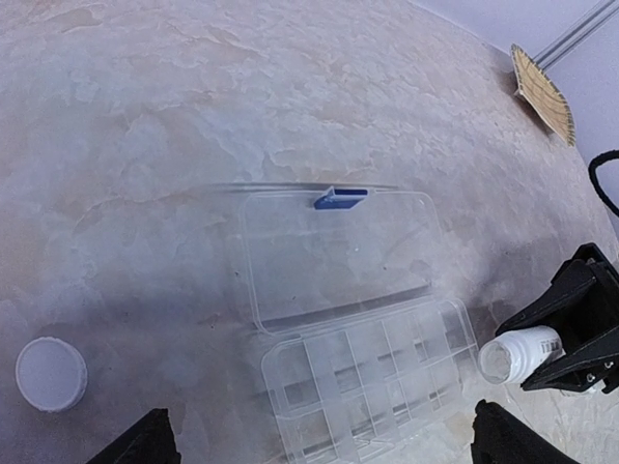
sideways move needed to align with the white cap at pixel (52, 372)? (Unit: inches) A rough figure will do. Return JSON. Positive means right.
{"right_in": -4}
Tell me whether the bottle at pixel (508, 359) sits left of the fingers. Return JSON.
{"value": false}
Tell me the along-axis distance from the gripper's tips to the bottle at pixel (508, 359). (Unit: inches) A rough figure will do. Return JSON.
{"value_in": 3}
